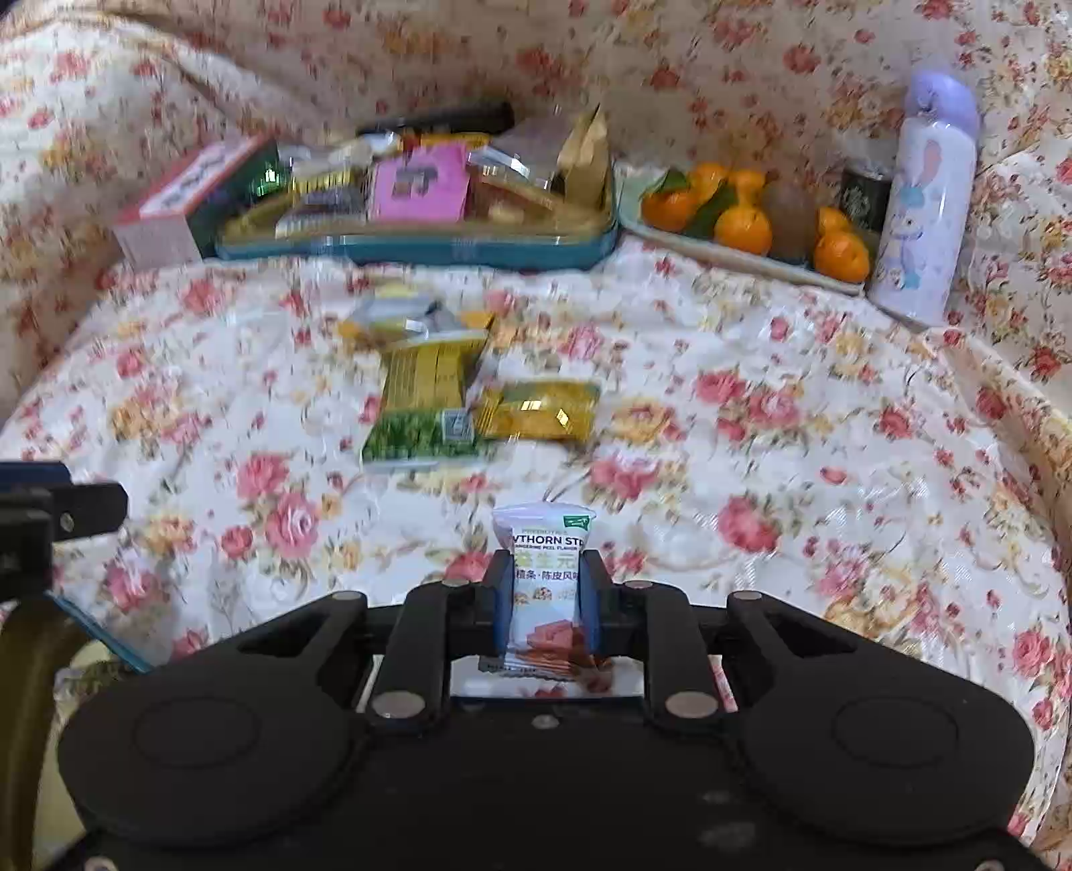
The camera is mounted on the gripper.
> distance the flowered quilt located at (828,457) and the gold-wrapped candy located at (519,409)
Reply in plain English.
~0.146 m
> Find the depth of the lilac bottle. Reply in plain English.
I'd estimate 0.231 m.
> From this photo, how wide is the gold-wrapped candy located at (519,409)? Reply in plain English.
0.025 m or so.
> Sanity check: how long is the gold-wrapped candy located at (519,409) really? Reply in plain English.
About 0.051 m.
> From the camera, how far is the gold-wrapped candy located at (519,409)? Reply in plain English.
It's about 0.210 m away.
